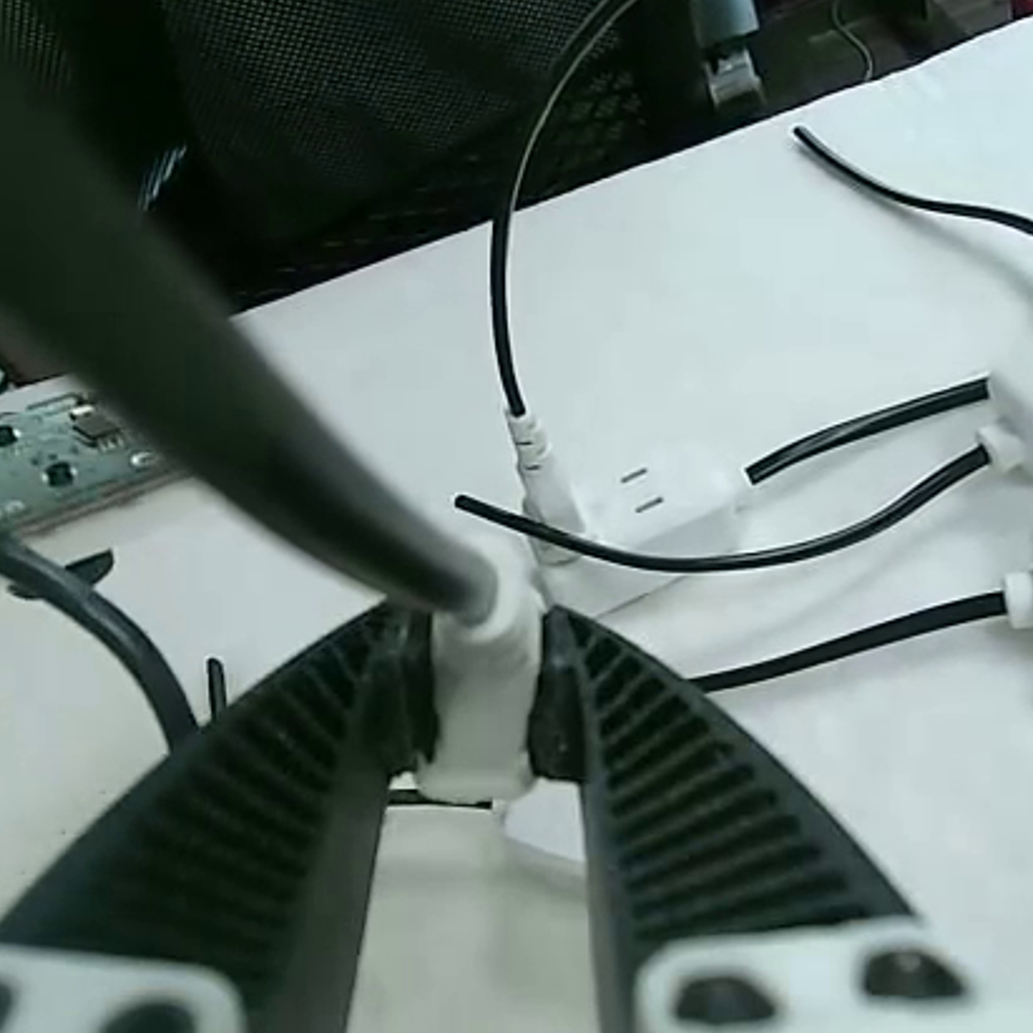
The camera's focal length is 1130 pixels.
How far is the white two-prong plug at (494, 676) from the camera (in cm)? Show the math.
Actual span ≈ 1.1 cm
Endpoints: (434, 671), (537, 680)
Span in the image = √((537 - 434)² + (680 - 671)²) = 103 px
Distance from the camera = focal length × actual span / span in the image = 1130 × 1.1 / 103 = 12.1 cm
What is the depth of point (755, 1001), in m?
0.08
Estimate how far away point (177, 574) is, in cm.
36.2
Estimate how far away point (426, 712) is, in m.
0.13
